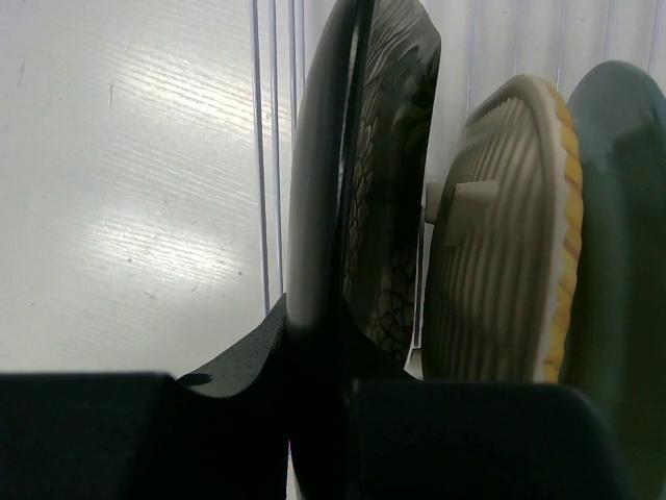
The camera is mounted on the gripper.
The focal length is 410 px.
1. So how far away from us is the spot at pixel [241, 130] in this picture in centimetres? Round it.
Estimated at 30 cm.
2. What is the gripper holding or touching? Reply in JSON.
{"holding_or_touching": "dark patterned plate"}
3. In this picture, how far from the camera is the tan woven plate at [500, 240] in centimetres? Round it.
That's 13 cm.
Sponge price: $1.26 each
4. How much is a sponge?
$1.26 each
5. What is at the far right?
A grey-green plate
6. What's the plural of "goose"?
Geese
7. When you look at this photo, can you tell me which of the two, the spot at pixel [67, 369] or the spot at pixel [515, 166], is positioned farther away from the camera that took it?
I'd go with the spot at pixel [67, 369].
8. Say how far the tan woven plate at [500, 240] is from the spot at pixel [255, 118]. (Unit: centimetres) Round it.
That's roughly 22 cm.
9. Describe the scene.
Several plates stand on edge in a white wire rack, seen close up. Dark gripper fingers are around the nearest plate, which is dark with a pattern on its face. A pale, scuffed surface fills the left side.
